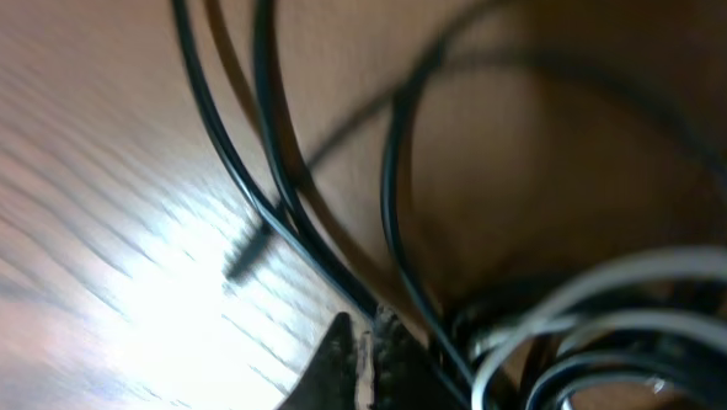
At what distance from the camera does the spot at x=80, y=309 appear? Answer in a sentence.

From the viewpoint of this photo, the spot at x=80, y=309 is 0.128 m away.

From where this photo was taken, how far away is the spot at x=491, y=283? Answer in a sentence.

The range from the camera to the spot at x=491, y=283 is 0.125 m.

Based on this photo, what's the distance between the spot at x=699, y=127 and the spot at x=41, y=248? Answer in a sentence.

The distance separating the spot at x=699, y=127 and the spot at x=41, y=248 is roughly 0.207 m.

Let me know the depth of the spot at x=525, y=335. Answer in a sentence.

The range from the camera to the spot at x=525, y=335 is 0.117 m.

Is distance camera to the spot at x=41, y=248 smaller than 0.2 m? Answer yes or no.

yes

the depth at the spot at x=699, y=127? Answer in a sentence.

From the lens, the spot at x=699, y=127 is about 0.118 m away.

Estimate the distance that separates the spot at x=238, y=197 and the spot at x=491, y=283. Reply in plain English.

Straight-line distance, the spot at x=238, y=197 to the spot at x=491, y=283: 0.083 m.

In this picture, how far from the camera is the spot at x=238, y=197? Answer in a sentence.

In this image, the depth of the spot at x=238, y=197 is roughly 0.123 m.

